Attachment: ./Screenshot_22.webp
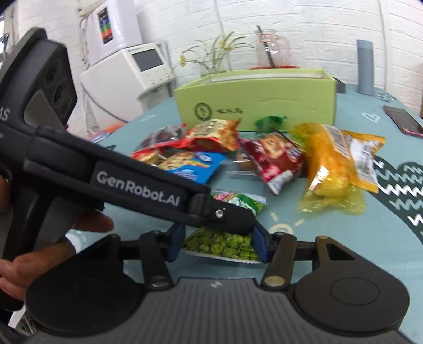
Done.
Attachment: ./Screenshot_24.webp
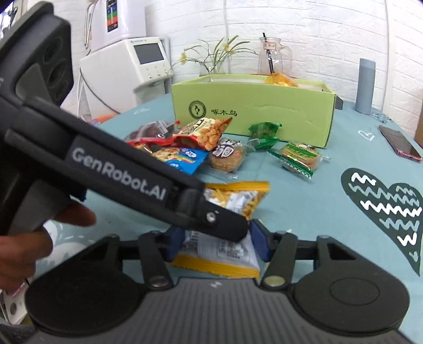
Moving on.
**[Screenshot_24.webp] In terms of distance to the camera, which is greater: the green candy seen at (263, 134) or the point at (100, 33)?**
the point at (100, 33)

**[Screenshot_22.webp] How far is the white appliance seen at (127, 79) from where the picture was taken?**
roughly 700 millimetres

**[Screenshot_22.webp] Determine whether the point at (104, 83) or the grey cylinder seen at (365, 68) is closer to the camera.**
the grey cylinder seen at (365, 68)

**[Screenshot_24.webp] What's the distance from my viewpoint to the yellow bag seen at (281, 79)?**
roughly 314 millimetres

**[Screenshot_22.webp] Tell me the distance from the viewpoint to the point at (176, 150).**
roughly 295 millimetres

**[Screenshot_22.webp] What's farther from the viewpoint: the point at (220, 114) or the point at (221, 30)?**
the point at (221, 30)

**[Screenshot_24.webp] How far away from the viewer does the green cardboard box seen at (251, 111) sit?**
roughly 302 millimetres

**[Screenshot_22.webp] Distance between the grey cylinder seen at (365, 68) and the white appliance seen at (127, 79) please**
roughly 894 millimetres

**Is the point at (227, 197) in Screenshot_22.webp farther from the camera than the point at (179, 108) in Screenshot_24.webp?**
nope

